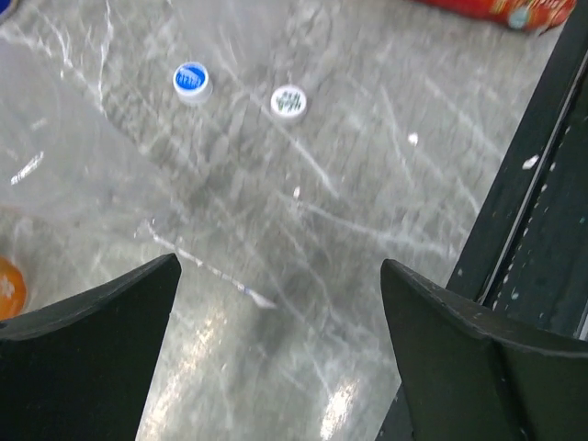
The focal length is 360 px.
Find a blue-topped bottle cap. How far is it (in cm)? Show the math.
Location: (193, 84)
Edge pixels: (185, 63), (199, 103)
Apparent span = √((199 - 185)² + (103 - 63)²) = 42 px
True span ≈ 3.3 cm
Distance = focal length × true span / apparent span = 360 × 3.3 / 42 = 28.3 cm
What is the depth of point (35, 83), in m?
0.308
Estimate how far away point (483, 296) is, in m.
0.270
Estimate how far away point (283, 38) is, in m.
0.318
